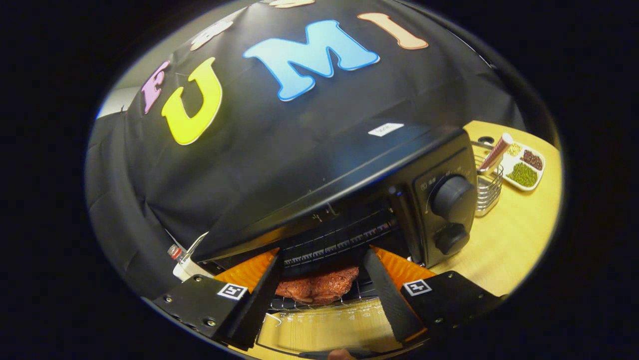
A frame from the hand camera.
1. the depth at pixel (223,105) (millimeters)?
375 millimeters
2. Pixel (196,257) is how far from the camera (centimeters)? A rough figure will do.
13 centimeters
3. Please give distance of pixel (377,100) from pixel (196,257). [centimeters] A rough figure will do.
53 centimeters
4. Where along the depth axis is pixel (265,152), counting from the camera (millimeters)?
441 millimeters
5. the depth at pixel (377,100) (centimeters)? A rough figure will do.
36 centimeters
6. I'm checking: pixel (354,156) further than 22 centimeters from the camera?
No
